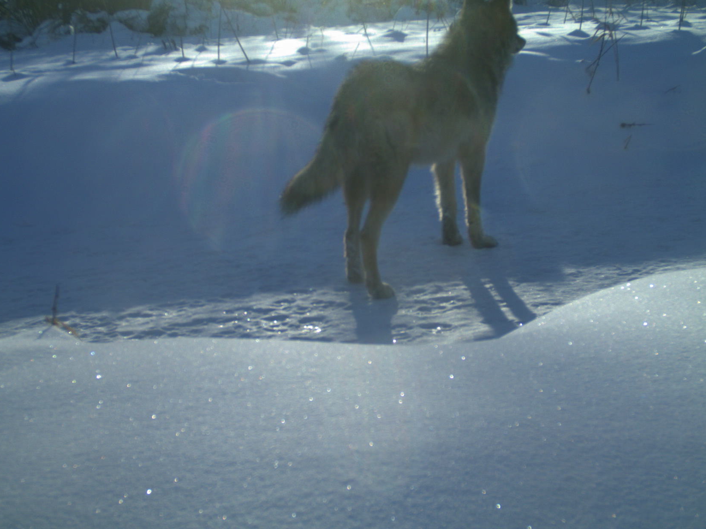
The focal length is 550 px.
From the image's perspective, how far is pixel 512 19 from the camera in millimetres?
4767

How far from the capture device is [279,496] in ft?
3.67

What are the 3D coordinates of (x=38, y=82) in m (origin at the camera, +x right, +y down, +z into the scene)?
(-3.71, -2.14, 6.50)

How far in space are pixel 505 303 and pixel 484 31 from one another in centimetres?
263

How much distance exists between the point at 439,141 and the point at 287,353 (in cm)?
247

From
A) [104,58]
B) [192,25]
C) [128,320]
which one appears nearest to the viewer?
[128,320]

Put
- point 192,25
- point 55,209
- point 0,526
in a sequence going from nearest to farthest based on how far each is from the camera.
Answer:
point 0,526, point 55,209, point 192,25

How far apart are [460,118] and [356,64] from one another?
0.96 metres

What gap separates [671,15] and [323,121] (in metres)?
8.01

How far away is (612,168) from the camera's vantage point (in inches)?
232

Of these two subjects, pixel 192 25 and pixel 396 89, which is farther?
pixel 192 25

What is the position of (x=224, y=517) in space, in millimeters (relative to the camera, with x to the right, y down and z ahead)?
(-250, 496, 1060)

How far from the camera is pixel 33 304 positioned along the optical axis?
338 cm

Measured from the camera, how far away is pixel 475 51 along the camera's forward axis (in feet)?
15.0

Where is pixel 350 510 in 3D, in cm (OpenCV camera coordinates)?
(-1, 49, 108)

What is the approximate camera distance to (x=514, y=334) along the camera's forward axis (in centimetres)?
215

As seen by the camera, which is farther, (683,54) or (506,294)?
(683,54)

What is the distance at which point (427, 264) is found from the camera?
161 inches

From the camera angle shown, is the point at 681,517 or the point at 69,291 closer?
the point at 681,517

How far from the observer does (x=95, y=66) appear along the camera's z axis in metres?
7.36

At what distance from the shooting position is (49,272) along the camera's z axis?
3897 mm

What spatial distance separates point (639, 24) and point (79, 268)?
9.19m

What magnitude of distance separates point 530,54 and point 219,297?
6030 mm
